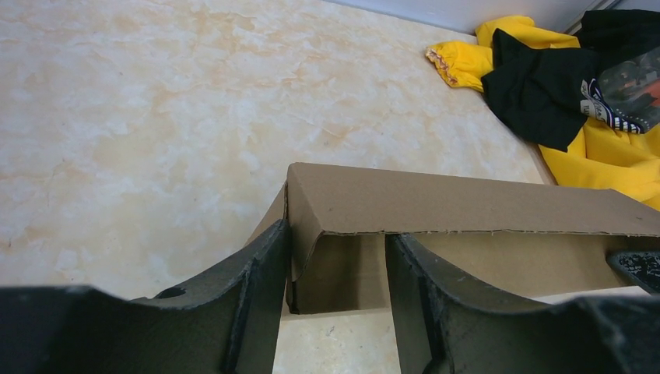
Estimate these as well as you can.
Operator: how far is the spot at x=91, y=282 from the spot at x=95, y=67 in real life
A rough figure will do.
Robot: Roughly 9 inches.
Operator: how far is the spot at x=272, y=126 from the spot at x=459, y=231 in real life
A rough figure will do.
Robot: Roughly 12 inches.
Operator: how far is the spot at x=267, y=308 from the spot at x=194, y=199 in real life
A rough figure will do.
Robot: Roughly 10 inches.
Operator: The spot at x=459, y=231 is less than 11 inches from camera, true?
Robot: yep
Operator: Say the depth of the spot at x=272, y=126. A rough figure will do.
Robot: I'd estimate 15 inches.
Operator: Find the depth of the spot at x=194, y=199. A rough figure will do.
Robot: About 13 inches from the camera.
